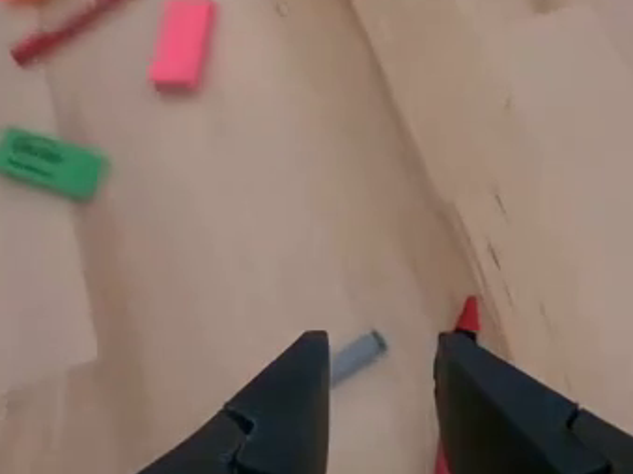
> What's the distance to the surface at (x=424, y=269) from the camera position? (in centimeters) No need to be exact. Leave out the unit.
22
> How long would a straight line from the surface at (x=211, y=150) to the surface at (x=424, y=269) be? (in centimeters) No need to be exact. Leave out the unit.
10
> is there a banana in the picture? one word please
no
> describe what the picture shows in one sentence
a dark two-fingered gripper is over a pale wooden-looking surface with a few small colorful items on it, including a green block, a pink block, a grey-blue stick and some red pen- or crayon-like objects.
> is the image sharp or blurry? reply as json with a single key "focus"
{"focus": "blurry"}
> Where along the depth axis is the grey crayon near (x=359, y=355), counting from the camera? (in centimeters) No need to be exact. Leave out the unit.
21
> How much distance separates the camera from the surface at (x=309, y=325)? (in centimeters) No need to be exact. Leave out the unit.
22
